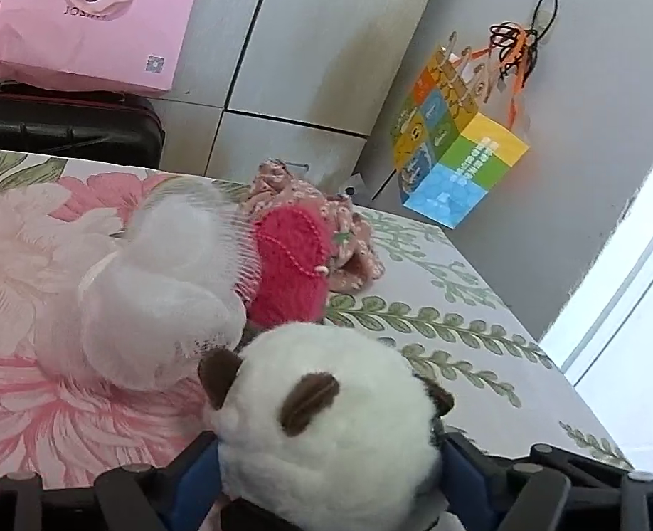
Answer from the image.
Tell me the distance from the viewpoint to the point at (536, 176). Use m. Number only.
0.762
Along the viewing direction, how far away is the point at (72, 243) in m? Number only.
0.264
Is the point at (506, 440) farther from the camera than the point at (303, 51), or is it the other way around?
point at (303, 51)
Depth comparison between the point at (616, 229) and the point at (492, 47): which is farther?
point at (492, 47)
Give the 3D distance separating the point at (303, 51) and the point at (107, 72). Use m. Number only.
0.426
